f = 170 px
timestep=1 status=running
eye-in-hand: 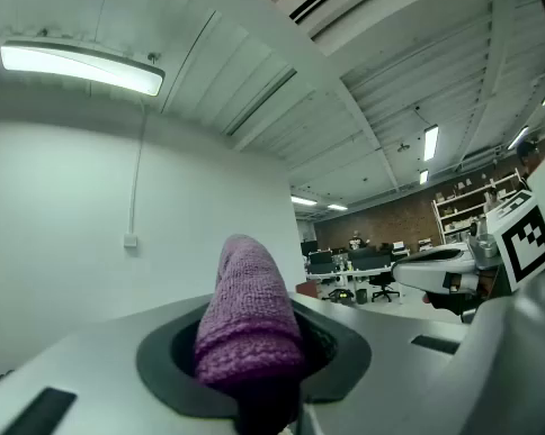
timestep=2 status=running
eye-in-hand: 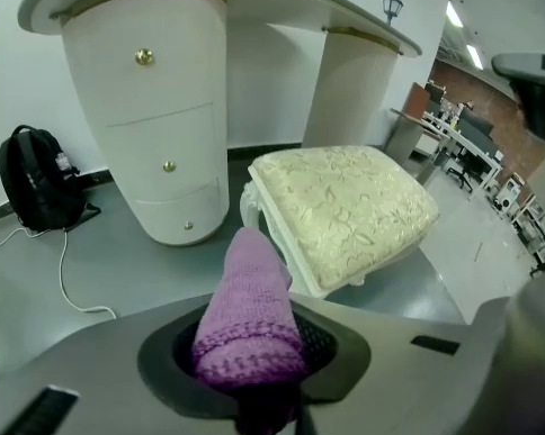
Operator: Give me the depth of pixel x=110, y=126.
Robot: Estimated at 0.21 m.
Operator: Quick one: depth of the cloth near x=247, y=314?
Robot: Roughly 0.07 m from the viewpoint.
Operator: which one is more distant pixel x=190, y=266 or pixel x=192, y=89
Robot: pixel x=190, y=266
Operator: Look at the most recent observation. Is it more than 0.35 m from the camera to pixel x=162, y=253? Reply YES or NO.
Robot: YES
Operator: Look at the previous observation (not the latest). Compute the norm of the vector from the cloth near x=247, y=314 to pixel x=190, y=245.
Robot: Somewhere around 1.33 m.
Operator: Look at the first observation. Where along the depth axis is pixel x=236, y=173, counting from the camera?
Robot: Roughly 1.76 m.
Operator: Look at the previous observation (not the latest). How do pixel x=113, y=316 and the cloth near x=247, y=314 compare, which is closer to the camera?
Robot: The cloth near x=247, y=314 is in front.
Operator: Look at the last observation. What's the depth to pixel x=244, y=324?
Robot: Depth: 0.06 m.
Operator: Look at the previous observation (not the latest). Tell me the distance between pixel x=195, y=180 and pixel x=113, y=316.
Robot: Roughly 1.20 m.
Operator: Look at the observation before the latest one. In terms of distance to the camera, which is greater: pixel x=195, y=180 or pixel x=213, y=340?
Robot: Pixel x=195, y=180, it's more distant.
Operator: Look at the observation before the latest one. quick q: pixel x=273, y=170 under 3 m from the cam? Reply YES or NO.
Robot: YES
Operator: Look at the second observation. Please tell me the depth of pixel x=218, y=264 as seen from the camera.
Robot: Close to 0.57 m.
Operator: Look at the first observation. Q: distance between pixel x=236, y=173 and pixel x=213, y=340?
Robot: I get 1.81 m.
